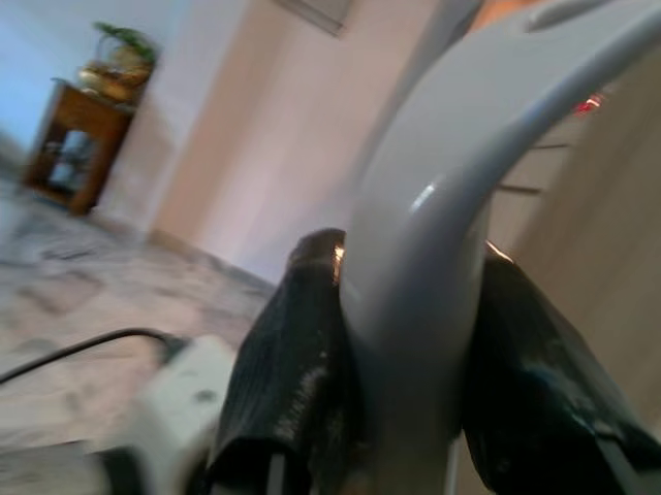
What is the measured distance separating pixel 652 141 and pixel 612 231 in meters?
0.174

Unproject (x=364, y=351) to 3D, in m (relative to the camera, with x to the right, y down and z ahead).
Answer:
(0.005, 0.016, 0.061)

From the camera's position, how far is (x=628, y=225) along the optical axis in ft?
2.533

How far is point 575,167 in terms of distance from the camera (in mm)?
753

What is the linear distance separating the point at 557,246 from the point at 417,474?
0.819 m

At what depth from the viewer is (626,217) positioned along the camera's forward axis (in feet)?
2.524

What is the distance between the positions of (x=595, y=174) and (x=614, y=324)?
30.1 centimetres

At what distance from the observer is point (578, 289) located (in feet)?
2.612

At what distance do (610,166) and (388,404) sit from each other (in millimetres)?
873

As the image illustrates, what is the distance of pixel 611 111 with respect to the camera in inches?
29.19

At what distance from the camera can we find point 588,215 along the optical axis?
767 mm

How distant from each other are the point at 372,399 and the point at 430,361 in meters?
0.011

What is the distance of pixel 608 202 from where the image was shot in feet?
2.508

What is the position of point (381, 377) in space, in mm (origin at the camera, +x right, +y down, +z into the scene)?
(8, 20, 62)

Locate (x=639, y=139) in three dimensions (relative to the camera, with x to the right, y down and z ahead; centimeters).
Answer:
(56.5, -18.8, 74.9)

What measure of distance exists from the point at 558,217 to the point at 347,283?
82.2 centimetres

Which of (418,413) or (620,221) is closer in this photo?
(418,413)

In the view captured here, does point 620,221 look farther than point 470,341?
Yes

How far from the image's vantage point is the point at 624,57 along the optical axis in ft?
0.230

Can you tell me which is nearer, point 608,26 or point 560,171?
point 608,26

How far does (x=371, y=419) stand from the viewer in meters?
0.066
